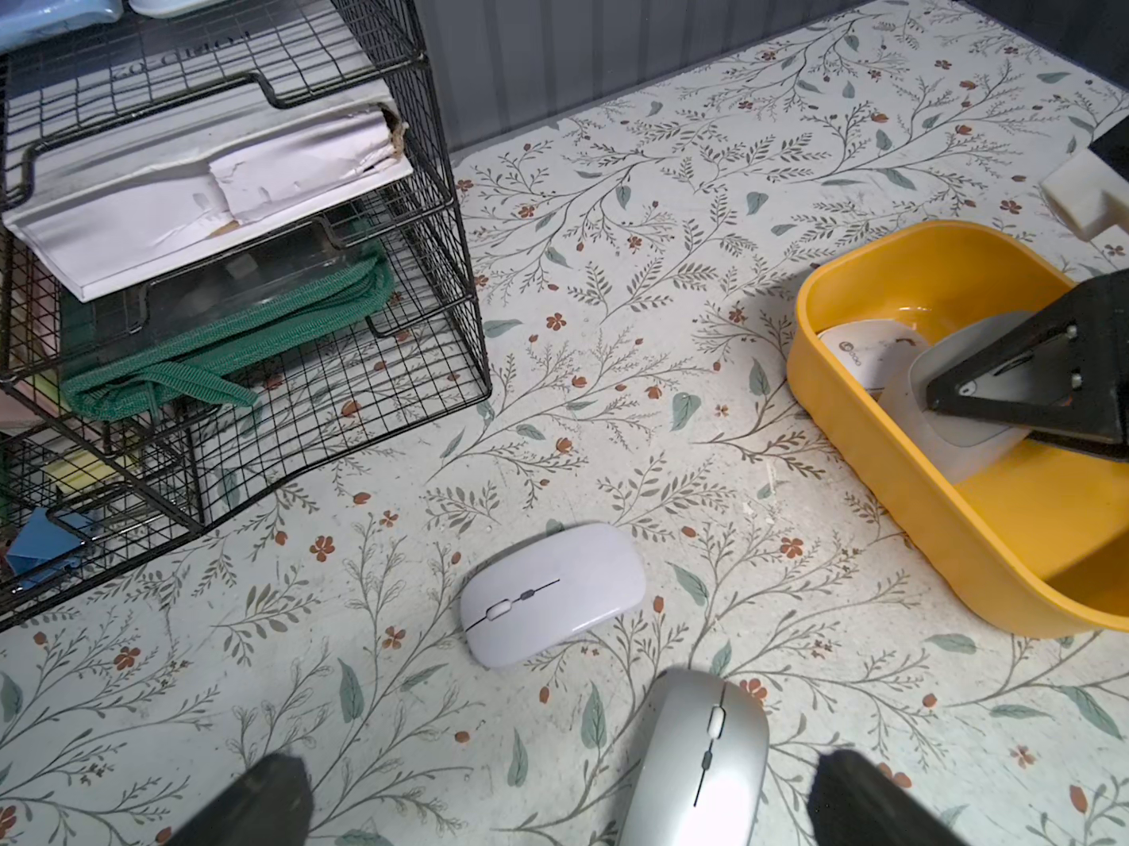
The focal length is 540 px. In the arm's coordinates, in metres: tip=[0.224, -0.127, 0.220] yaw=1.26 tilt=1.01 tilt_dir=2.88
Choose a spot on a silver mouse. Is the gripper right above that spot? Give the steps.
Silver mouse: at (694, 800)
Spot straight below the gripper: (588, 802)
Gap right in the image ≈ 0.050 m
Gap up in the image ≈ 0.000 m
Image right, in the arm's axes = (cos(yaw), sin(yaw)) = (cos(1.26), sin(1.26)) = (0.306, 0.952)
Image up, in the arm's axes = (-sin(yaw), cos(yaw)) = (-0.952, 0.306)
Move = gap right × image right + gap up × image up = 0.050 × (0.306, 0.952) + 0.000 × (-0.952, 0.306) = (0.015, 0.048) m
Goal = tip + move = (0.224, -0.127) + (0.015, 0.048) = (0.239, -0.079) m
Distance to move = √(0.015² + 0.048²) = 0.050 m
Lined up (within 0.02 m)? 0.050 ≥ 0.02, so no
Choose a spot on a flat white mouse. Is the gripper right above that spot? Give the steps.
Flat white mouse: at (549, 593)
Spot straight below the gripper: (588, 802)
Gap right in the image ≈ -0.018 m
Gap up in the image ≈ 0.096 m
Image right, in the arm's axes = (cos(yaw), sin(yaw)) = (cos(1.26), sin(1.26)) = (0.306, 0.952)
Image up, in the arm's axes = (-sin(yaw), cos(yaw)) = (-0.952, 0.306)
Move = gap right × image right + gap up × image up = -0.018 × (0.306, 0.952) + 0.096 × (-0.952, 0.306) = (-0.097, 0.012) m
Goal = tip + move = (0.224, -0.127) + (-0.097, 0.012) = (0.127, -0.115) m
Distance to move = √((-0.097)² + 0.012²) = 0.098 m
Lined up (within 0.02 m)? 0.098 ≥ 0.02, so no
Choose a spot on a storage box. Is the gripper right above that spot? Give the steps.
Storage box: at (1030, 576)
Spot straight below the gripper: (588, 802)
Gap right in the image ≈ 0.209 m
Gap up in the image ≈ 0.083 m
Image right, in the arm's axes = (cos(yaw), sin(yaw)) = (cos(1.26), sin(1.26)) = (0.306, 0.952)
Image up, in the arm's axes = (-sin(yaw), cos(yaw)) = (-0.952, 0.306)
Move = gap right × image right + gap up × image up = 0.209 × (0.306, 0.952) + 0.083 × (-0.952, 0.306) = (-0.015, 0.224) m
Goal = tip + move = (0.224, -0.127) + (-0.015, 0.224) = (0.209, 0.097) m
Distance to move = √((-0.015)² + 0.224²) = 0.225 m
Lined up (within 0.02 m)? 0.225 ≥ 0.02, so no
